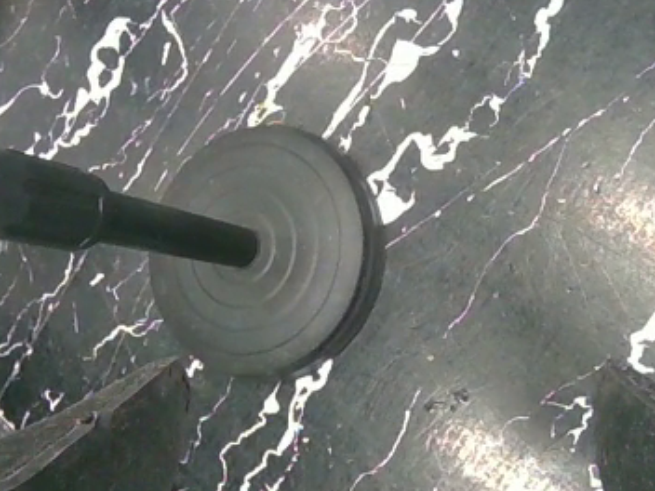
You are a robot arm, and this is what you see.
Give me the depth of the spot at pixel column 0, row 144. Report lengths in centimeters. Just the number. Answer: 40.7
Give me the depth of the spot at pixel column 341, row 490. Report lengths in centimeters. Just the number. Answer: 29.5
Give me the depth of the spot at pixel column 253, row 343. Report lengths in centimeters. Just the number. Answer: 30.5
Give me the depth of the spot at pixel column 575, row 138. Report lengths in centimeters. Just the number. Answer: 27.1
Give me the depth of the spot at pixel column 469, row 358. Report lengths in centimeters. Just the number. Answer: 27.8
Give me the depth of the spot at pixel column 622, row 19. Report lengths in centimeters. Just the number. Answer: 26.9
